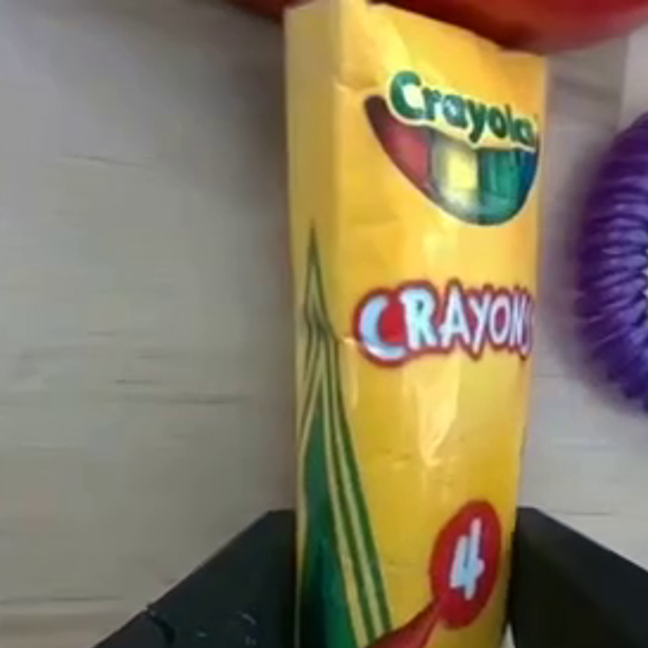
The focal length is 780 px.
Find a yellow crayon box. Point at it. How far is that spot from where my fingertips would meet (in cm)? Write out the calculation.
Where the fingertips would meet: at (416, 552), depth ≈ 10.9 cm
Yellow crayon box: at (402, 407), depth ≈ 8.7 cm
Ahead = object depth − fingertip depth = 8.7 − 10.9 = -2.2 cm
Right of the fingertips ≈ -0.4 cm
Down from the fingertips ≈ -2.0 cm
Distance = √(ahead² + right² + down²) = √((-2.2)² + (-0.4)² + (-2.0)²) = 3.0 cm
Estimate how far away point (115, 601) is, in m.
0.11
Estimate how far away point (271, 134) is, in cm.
10.6
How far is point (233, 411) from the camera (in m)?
0.11
